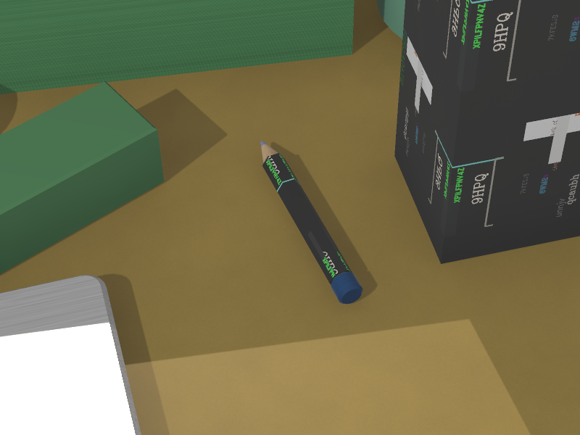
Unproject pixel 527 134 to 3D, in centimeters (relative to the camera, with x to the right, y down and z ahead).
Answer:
(8.5, -3.0, 45.2)

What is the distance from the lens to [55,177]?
0.48 metres

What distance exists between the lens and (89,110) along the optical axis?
0.51 m

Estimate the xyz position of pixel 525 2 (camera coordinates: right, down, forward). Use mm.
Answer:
(76, -69, 405)

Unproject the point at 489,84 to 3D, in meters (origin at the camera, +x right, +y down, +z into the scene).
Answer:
(0.068, -0.045, 0.428)

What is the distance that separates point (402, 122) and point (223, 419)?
0.474ft

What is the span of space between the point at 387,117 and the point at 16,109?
0.539 ft

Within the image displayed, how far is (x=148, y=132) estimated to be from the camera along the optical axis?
1.648 ft

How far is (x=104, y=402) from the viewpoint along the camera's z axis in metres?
0.44

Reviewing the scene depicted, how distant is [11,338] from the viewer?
45.9cm

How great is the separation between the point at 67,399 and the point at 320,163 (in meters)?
0.16

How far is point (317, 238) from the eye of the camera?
493 mm

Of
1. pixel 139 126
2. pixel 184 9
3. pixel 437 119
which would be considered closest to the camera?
pixel 437 119

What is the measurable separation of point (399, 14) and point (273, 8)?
0.194ft

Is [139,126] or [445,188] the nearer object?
[445,188]

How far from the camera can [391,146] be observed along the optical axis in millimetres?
541

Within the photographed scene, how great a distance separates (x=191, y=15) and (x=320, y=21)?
0.06 meters

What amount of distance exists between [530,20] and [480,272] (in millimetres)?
119

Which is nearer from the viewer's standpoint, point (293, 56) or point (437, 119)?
point (437, 119)

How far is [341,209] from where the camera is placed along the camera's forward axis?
51.6 cm

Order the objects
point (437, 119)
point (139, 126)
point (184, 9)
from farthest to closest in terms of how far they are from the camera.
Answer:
point (184, 9)
point (139, 126)
point (437, 119)

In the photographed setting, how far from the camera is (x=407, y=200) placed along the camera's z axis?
0.52 metres

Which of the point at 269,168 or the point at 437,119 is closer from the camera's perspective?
the point at 437,119
